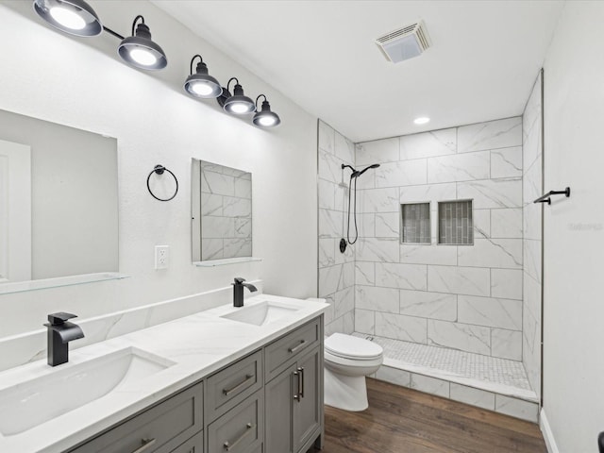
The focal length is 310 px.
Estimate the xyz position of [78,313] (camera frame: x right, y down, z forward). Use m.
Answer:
(-0.94, 0.37, 1.30)

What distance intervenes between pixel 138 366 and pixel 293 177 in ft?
6.18

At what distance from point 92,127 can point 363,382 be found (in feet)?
8.32

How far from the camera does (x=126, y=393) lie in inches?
36.2

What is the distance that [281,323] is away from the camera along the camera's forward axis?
5.27ft

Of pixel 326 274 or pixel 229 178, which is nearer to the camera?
pixel 229 178

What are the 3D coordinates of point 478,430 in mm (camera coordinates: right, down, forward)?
(1284, 1482, 2248)

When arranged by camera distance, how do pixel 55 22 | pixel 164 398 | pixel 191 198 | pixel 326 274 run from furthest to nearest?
pixel 326 274
pixel 191 198
pixel 55 22
pixel 164 398

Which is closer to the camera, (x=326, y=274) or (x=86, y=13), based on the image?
(x=86, y=13)

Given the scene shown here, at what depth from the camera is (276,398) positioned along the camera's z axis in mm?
1534

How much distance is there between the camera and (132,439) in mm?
899

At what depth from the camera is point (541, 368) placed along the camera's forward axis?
7.16ft

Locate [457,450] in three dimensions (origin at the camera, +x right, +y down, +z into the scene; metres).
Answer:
(1.02, 1.48, 2.04)

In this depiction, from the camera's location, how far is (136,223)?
151cm

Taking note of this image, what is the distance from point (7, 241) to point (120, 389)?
686mm

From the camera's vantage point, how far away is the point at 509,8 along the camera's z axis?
163 cm

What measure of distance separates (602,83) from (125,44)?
1.86m

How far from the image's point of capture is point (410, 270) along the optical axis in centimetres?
361

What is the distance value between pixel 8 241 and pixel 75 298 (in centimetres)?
33

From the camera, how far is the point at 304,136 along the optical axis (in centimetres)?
293

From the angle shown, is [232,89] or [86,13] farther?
[232,89]

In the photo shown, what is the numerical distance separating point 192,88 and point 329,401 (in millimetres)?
2503

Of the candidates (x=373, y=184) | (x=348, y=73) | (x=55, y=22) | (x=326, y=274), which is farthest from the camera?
(x=373, y=184)
